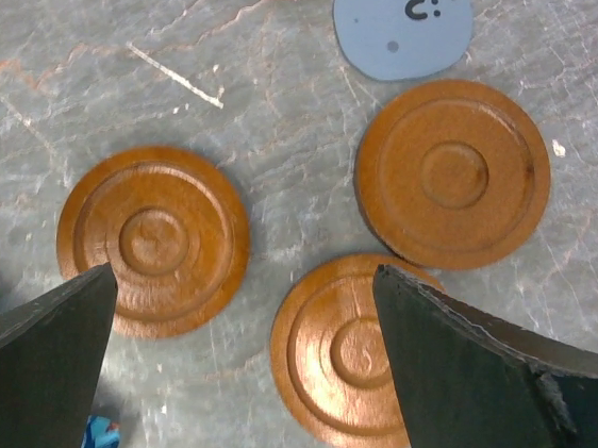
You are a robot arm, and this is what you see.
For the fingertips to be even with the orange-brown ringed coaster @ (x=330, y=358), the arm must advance 2.1cm.
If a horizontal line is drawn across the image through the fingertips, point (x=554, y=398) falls below it.
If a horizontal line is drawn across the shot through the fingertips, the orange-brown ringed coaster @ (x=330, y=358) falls below it.
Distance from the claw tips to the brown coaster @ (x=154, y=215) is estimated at 12.6cm.
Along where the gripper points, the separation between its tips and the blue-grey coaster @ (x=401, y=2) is 19.3cm.
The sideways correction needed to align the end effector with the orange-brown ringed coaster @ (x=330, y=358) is 4.8cm to the right.
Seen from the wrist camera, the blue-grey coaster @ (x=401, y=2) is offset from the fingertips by 9.3cm to the right.
